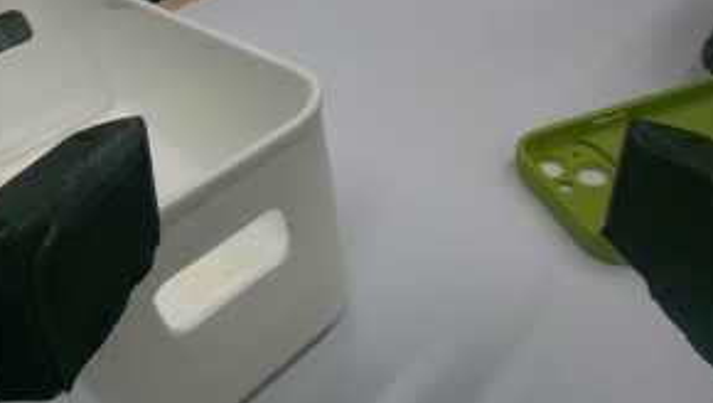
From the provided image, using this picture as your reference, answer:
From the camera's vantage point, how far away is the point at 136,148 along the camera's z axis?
0.281ft

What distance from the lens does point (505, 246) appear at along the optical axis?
22.1 cm

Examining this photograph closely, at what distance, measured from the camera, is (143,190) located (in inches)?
3.44

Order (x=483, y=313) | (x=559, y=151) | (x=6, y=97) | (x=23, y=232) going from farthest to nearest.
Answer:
1. (x=6, y=97)
2. (x=559, y=151)
3. (x=483, y=313)
4. (x=23, y=232)

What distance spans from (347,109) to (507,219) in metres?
0.124

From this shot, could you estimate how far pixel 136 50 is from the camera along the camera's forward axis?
257mm

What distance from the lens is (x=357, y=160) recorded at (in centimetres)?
27.5

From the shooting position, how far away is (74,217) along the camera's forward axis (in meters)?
0.069

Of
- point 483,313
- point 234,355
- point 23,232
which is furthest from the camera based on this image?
point 483,313

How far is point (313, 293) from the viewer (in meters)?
0.182

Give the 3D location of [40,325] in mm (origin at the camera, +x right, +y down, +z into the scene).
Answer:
(-37, 15, 63)

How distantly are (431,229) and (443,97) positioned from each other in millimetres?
105

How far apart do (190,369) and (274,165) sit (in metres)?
0.067

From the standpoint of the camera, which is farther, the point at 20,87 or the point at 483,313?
the point at 20,87

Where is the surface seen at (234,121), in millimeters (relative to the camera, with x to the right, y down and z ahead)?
(-48, -32, 208)

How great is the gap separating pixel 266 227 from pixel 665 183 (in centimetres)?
18.9

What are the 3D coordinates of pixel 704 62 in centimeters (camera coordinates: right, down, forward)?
(17.9, -7.2, 27.1)

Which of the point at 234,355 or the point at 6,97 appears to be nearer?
the point at 234,355

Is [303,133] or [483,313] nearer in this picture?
[303,133]

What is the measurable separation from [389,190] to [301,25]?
0.211 meters

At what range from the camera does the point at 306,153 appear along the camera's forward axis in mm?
144

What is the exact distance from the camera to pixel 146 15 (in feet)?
0.730

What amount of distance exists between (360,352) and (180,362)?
6.7 centimetres
